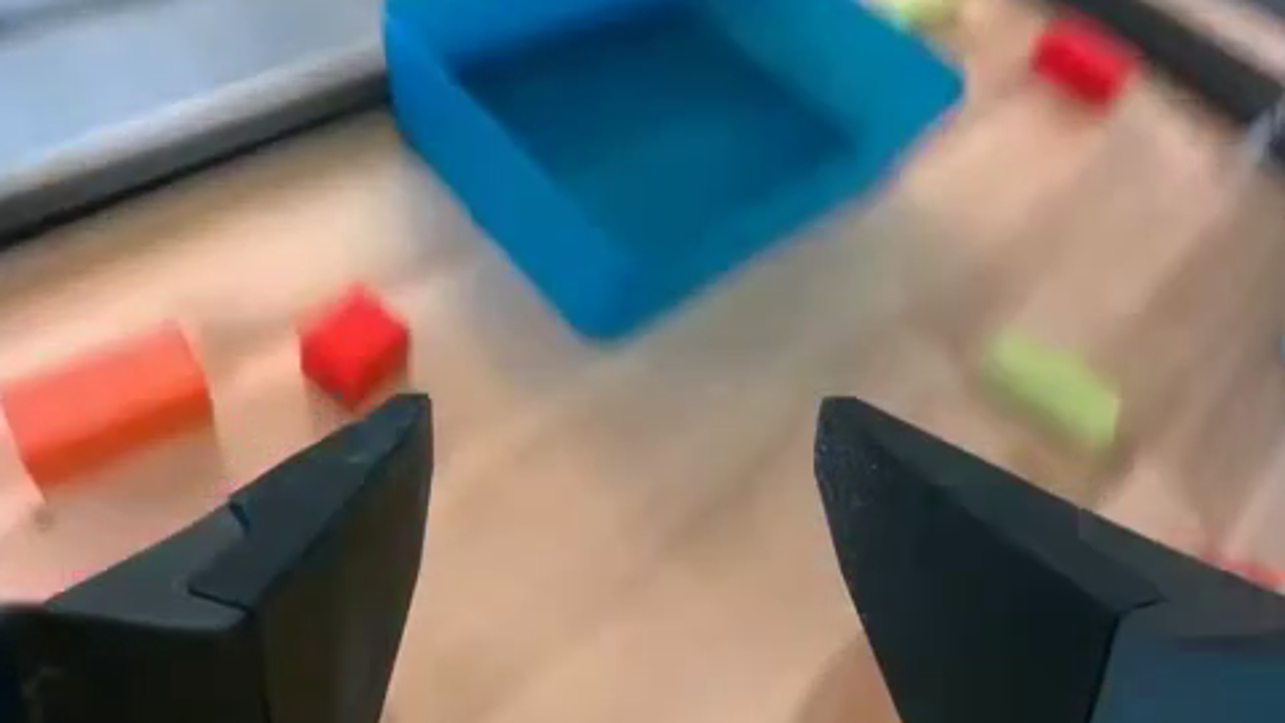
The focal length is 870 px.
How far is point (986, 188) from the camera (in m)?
0.50
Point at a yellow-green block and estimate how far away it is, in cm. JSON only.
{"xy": [1034, 373], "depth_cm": 40.2}
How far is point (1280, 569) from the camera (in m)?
0.38
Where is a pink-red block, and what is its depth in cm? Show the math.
Pixel: (357, 336)
Endpoints: (314, 385), (392, 316)
Apparent size = sqrt((392 - 314)^2 + (385 - 316)^2) = 104 px
Physical size ≈ 4.0 cm
Distance from the camera = focal length * physical size / apparent size = 870 * 4.0 / 104 = 33.5 cm
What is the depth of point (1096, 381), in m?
0.42
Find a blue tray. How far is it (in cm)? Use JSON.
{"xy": [654, 89], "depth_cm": 49.5}
